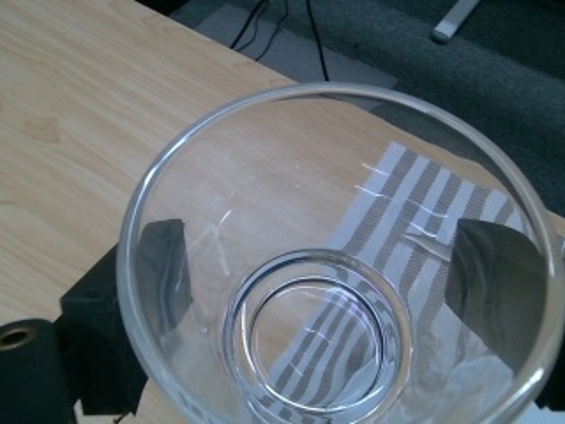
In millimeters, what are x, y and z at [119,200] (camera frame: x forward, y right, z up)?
(308, -131, 9)

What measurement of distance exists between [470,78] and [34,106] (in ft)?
4.65

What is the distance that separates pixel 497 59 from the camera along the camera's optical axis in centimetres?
143.1

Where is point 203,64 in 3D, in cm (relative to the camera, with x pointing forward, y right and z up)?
(38.7, -7.9, 14.9)

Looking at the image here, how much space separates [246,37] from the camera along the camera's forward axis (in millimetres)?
1418

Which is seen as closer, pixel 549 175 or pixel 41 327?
pixel 41 327

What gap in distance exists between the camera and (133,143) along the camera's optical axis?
33.5cm

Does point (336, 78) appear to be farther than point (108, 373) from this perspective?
Yes

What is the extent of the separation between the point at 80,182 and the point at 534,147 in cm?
136.9

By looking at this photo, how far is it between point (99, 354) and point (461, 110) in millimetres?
1437

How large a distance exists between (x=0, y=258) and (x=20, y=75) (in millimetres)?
192

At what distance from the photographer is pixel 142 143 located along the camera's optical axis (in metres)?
0.34

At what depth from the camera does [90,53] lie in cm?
38.6

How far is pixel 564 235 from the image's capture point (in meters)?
0.32

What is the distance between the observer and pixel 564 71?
4.664ft

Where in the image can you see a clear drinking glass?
[336,265]

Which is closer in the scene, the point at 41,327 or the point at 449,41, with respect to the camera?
the point at 41,327

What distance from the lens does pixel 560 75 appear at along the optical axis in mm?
1409
